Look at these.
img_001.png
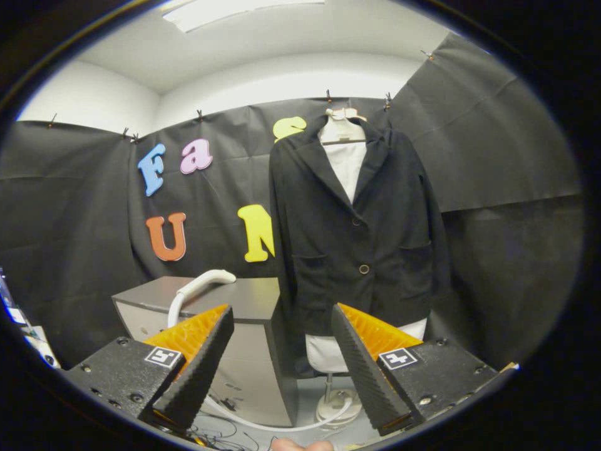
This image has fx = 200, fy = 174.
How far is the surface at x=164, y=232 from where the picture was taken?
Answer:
around 99.6cm
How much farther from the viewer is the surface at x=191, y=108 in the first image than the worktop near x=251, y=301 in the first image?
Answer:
around 51.7cm
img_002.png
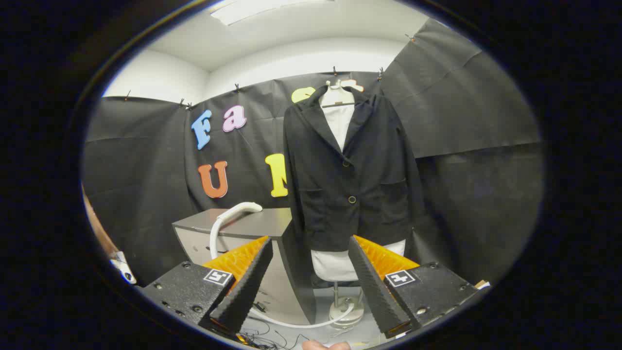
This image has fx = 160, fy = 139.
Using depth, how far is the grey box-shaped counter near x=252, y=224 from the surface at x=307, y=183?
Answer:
around 27.0cm
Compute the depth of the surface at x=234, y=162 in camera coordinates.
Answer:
around 102.5cm
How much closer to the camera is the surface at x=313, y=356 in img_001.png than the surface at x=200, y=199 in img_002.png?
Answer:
56.6cm
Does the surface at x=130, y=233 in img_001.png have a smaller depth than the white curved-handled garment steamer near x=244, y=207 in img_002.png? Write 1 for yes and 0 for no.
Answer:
0
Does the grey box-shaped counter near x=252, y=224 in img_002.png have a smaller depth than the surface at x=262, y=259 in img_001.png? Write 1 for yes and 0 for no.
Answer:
1
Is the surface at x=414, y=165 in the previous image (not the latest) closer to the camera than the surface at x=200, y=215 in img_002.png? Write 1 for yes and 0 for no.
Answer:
1
